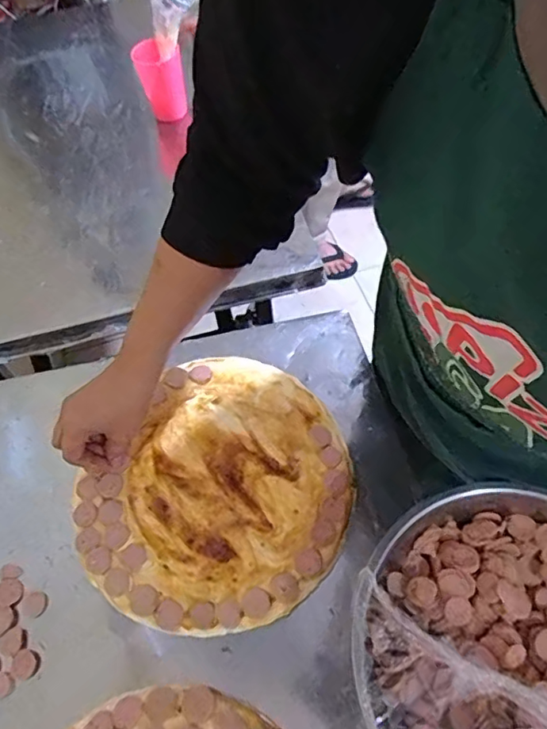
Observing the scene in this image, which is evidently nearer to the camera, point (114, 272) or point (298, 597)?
point (298, 597)

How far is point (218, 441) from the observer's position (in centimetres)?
56.9

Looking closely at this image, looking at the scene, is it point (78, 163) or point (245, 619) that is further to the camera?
point (78, 163)

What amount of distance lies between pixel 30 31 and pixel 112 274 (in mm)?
850

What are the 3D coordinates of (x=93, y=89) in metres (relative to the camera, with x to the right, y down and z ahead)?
(-0.346, -0.528, 1.027)

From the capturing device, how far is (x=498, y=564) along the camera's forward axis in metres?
0.461

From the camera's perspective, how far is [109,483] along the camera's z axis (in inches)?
21.68

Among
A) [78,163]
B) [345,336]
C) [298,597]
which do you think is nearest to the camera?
[298,597]

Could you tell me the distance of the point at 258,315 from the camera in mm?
931

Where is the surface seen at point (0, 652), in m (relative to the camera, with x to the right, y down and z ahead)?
(-0.250, 0.264, 0.491)

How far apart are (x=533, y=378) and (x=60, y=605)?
482 millimetres

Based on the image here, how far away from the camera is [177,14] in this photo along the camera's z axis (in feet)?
2.839

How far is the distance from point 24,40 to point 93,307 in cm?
86.7

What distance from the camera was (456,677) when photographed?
1.322 feet

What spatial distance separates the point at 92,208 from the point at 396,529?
65.7 centimetres

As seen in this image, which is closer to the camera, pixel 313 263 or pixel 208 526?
pixel 208 526

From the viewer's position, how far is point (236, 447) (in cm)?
56.7

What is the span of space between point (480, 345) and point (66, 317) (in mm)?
600

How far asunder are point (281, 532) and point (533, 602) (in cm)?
22.7

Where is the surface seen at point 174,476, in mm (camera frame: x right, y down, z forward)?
(-102, 116, 556)

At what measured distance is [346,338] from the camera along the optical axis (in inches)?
25.77

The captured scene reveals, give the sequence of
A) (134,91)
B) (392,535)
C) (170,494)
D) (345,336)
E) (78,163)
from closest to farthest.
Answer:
(392,535) → (170,494) → (345,336) → (78,163) → (134,91)

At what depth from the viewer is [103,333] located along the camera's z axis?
0.719m
